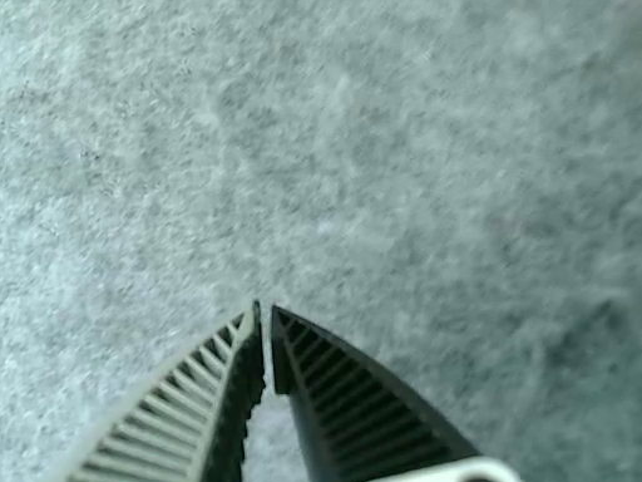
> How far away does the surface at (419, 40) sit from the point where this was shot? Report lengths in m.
0.148 meters
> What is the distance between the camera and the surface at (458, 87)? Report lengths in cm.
14.5 centimeters
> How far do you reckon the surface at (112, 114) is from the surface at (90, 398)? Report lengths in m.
0.081 meters
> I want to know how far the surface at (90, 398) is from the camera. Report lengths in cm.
15.8 centimeters
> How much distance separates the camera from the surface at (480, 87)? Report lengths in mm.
144 millimeters
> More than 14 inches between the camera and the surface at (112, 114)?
nope
